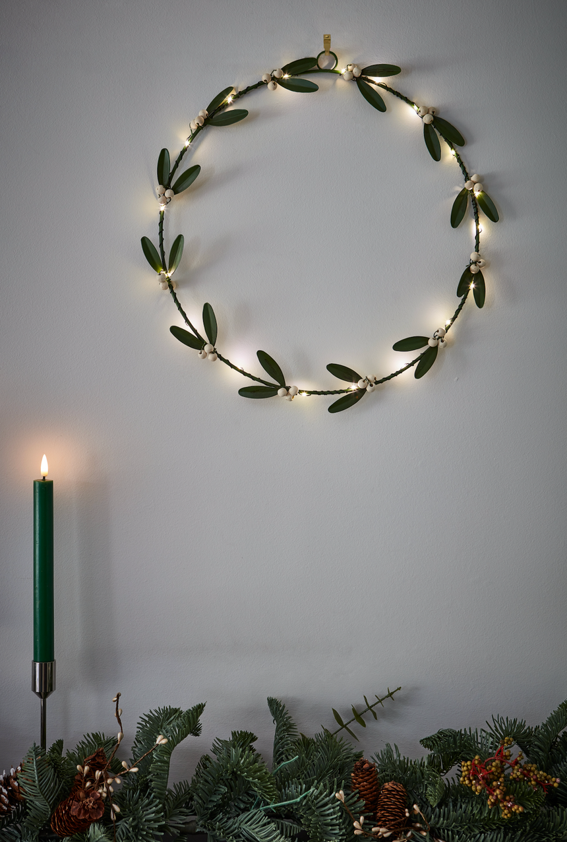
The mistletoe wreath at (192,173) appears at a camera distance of 80.5 cm.
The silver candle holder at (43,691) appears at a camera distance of 74.8 cm.
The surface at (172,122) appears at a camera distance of 82.7 cm.
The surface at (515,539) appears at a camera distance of 84.5 cm.
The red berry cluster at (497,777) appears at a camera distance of 69.4 cm.
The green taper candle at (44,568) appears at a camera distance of 75.3 cm.
